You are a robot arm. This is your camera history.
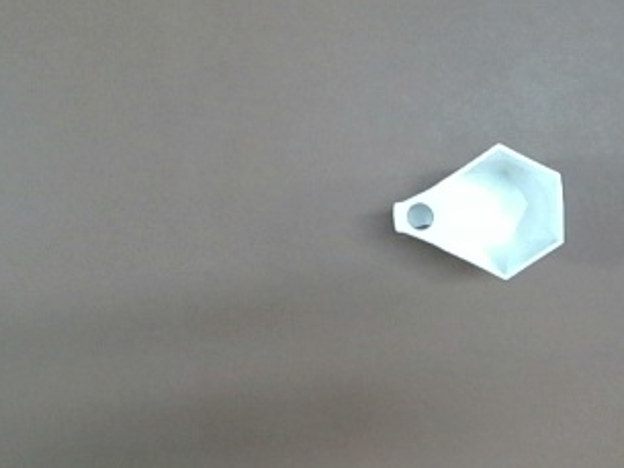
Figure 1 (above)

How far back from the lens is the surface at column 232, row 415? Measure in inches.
Approx. 24.7 inches
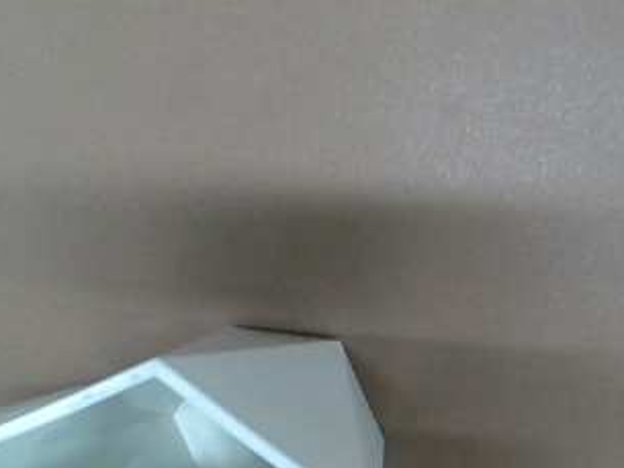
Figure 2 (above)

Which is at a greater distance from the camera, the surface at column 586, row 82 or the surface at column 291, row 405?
The surface at column 586, row 82
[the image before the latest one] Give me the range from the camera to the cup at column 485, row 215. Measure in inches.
Approx. 21.9 inches
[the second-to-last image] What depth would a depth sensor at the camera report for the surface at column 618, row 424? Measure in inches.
Approx. 23.1 inches
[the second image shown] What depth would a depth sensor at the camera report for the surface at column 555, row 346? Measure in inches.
Approx. 8.1 inches
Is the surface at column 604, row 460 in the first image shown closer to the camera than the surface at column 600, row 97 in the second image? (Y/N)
N
